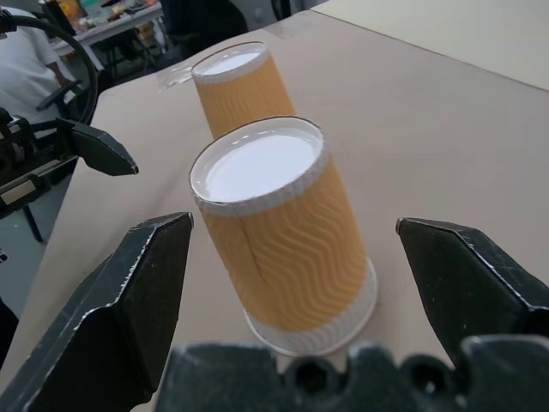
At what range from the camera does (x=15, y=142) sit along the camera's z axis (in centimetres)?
21.9

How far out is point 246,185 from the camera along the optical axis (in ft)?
0.397

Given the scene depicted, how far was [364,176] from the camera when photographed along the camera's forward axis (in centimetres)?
23.5

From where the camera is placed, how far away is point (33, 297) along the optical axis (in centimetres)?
25.2

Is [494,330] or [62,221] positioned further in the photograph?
[62,221]

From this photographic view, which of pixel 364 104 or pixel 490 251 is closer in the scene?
pixel 490 251

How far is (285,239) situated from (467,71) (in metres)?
0.285

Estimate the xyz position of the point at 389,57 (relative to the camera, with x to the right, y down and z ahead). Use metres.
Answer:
(0.137, -0.164, 0.382)

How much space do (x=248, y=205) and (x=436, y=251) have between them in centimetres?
6.1

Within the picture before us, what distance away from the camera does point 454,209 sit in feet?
0.624

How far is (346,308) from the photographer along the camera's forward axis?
14.9 cm

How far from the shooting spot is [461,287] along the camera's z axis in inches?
2.92

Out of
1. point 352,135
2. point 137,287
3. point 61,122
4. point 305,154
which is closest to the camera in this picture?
point 137,287

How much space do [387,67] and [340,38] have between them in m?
0.155

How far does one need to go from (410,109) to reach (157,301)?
0.276 meters

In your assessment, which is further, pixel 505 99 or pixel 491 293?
pixel 505 99

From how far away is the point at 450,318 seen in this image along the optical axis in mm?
78

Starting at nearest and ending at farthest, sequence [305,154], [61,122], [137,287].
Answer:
[137,287] < [305,154] < [61,122]

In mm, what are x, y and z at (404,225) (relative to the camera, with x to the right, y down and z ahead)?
(40, 6, 99)

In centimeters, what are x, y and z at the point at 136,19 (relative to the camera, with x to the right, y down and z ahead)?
(-55.1, -77.6, 142.9)

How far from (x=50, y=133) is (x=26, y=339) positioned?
0.452ft

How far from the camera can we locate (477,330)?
0.070m

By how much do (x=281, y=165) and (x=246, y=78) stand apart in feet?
0.388
